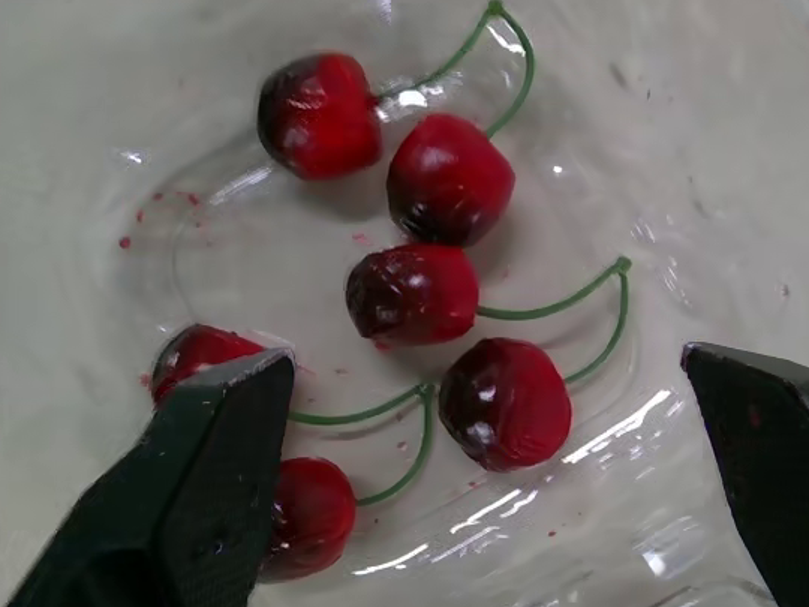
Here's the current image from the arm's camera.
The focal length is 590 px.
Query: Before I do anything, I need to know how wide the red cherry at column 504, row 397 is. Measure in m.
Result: around 0.029 metres
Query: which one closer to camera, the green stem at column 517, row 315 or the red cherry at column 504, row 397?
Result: the red cherry
